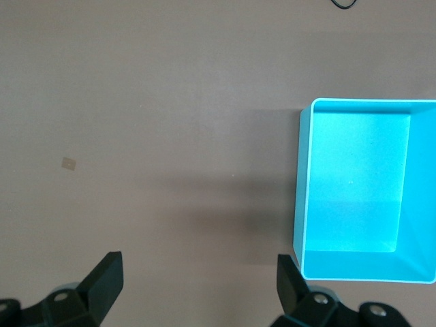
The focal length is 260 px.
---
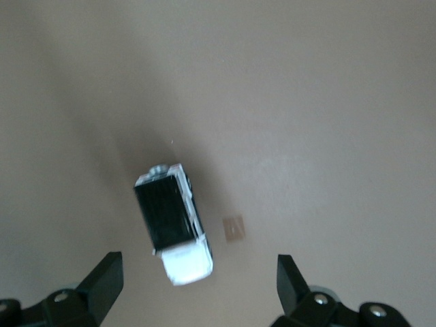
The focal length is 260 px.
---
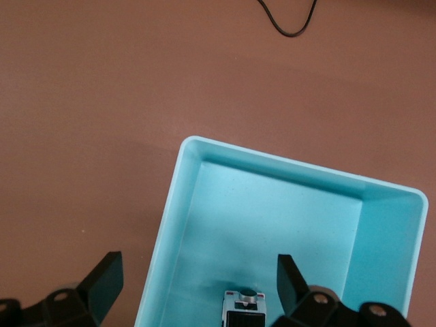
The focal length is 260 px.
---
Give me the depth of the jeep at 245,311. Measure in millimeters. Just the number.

294

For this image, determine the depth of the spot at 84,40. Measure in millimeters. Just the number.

379

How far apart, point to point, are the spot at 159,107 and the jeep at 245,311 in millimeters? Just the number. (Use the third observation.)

279

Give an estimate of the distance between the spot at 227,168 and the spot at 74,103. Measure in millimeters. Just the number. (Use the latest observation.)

237

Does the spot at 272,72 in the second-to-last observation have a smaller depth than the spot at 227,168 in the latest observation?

Yes.

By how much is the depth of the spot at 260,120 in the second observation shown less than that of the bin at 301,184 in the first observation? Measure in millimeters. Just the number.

203

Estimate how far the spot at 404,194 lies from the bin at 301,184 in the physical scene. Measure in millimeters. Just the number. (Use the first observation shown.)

234

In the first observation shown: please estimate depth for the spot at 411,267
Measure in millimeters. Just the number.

501

